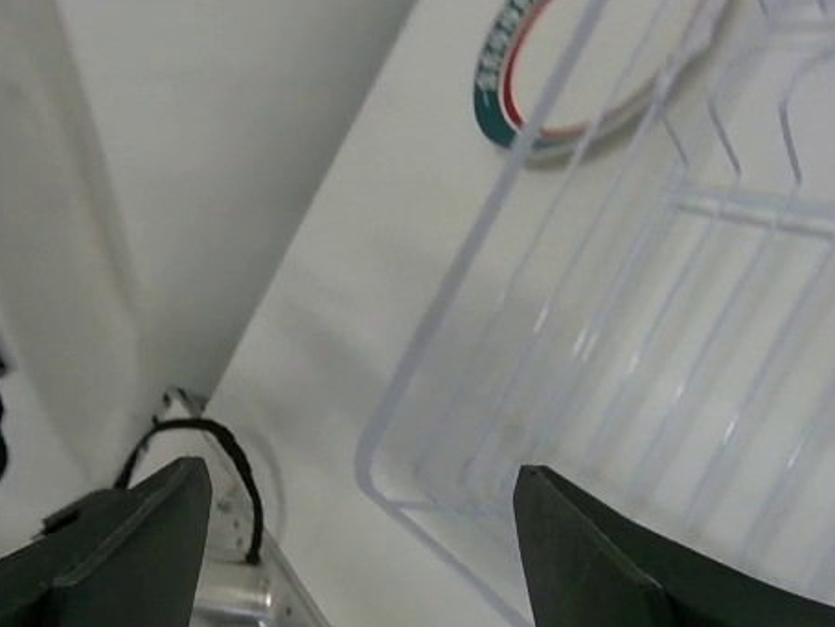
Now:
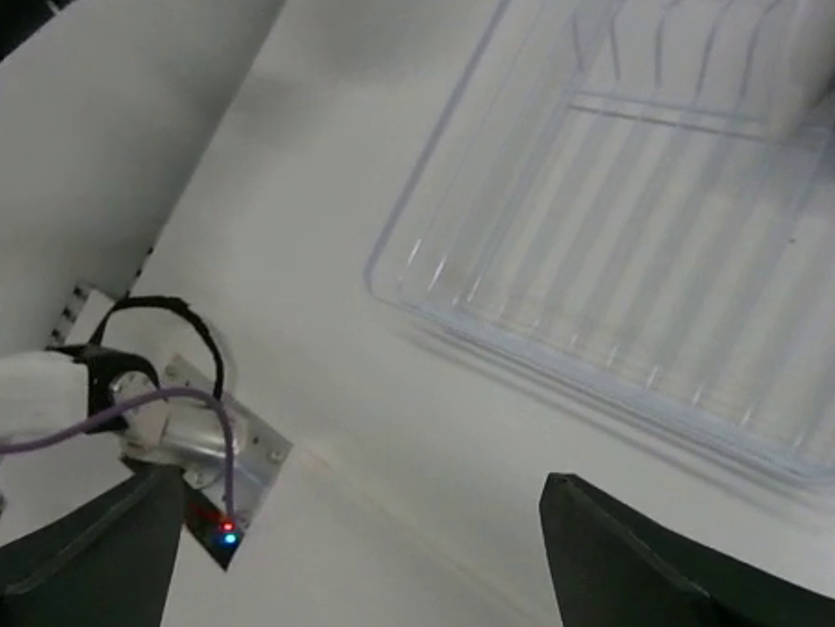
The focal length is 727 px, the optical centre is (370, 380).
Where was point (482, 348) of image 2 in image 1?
hidden
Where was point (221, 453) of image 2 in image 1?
[256, 612]
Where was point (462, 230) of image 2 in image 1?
[532, 374]
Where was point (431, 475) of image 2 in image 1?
out of view
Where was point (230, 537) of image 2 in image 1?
out of view
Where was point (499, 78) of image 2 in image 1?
[590, 174]
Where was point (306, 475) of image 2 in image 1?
out of view
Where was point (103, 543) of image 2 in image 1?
on the gripper
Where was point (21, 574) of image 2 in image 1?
on the gripper
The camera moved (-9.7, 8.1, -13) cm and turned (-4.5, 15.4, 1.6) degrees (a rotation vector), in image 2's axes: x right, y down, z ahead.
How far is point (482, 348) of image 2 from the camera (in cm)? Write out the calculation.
In image 1: hidden, so can't triangulate
Depth by eye ~ 55.0 cm
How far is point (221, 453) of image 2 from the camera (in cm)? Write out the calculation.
In image 1: (256, 612)
Lens distortion: small
With the camera's turn undone = (256, 612) rotated by (4.5, -15.4, -1.6) degrees = (53, 572)
Parallax in x = 53 - 221 = -168 px
Pixels from centre = 53 - 370 = -317 px
Depth = (focal length * move right - pixels from centre * move ahead) / parallax = (727 * (-9.7) - (-317) * (-13)) / (-168) = (-7051.9 - 4121) / (-168) = -11172.9 / (-168) = 66.5 cm
